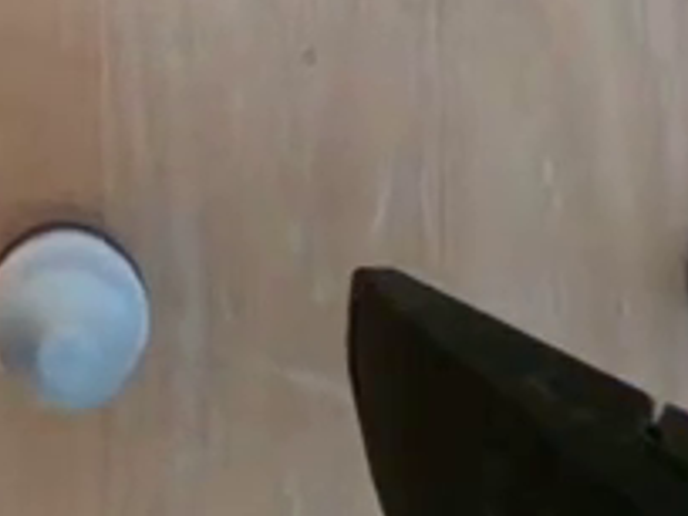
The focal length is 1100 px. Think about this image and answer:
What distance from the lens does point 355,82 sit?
14.7 cm

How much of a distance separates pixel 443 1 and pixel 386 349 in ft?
0.21

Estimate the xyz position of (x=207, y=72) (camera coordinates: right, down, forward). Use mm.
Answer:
(-17, -24, 141)

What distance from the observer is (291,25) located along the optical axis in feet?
0.47

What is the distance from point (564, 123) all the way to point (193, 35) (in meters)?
0.05

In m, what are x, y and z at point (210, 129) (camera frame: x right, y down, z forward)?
(-0.017, -0.017, 0.142)

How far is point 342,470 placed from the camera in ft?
0.50

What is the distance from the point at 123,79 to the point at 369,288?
0.05 meters

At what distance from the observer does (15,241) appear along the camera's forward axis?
5.37 inches

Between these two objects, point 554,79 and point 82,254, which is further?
point 554,79

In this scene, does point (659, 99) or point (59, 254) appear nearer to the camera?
point (59, 254)

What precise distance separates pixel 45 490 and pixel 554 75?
0.09 metres

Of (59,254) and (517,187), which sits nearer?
(59,254)

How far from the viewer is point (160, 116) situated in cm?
14.0

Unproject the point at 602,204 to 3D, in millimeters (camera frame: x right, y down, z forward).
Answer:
(33, -8, 157)

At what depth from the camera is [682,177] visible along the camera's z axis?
16.0cm

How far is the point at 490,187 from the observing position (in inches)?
6.02

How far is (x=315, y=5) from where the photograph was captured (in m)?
0.14

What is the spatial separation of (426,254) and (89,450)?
51mm

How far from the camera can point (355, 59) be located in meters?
0.15

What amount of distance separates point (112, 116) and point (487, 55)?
0.164 feet
